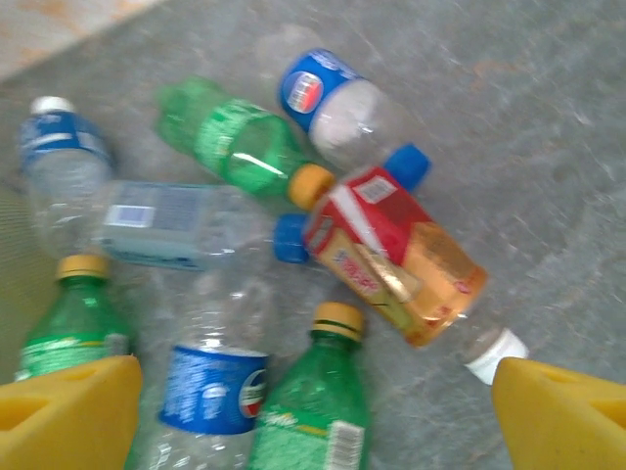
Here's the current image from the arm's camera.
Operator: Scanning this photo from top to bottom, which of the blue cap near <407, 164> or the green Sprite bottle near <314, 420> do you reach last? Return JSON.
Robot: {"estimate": "the green Sprite bottle"}
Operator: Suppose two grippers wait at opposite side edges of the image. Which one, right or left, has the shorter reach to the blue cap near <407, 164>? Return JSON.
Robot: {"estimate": "right"}
